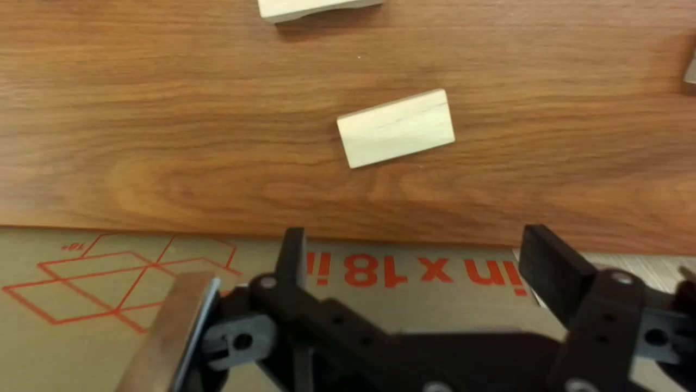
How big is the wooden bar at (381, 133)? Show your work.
Real span ≈ 6.3 cm
Opposite edges: (342, 144), (450, 114)
Span in pixels = √((450 - 342)² + (144 - 114)²) = 112 px
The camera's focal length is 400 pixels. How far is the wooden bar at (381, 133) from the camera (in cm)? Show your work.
Depth = focal length · real span / span in pixels = 400 · 6.3 / 112 = 22.5 cm
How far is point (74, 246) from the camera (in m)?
0.26
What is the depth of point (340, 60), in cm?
23.1
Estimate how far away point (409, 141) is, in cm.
23.2
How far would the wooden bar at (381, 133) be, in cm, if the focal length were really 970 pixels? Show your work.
Depth = focal length · real span / span in pixels = 970 · 6.3 / 112 = 54.6 cm
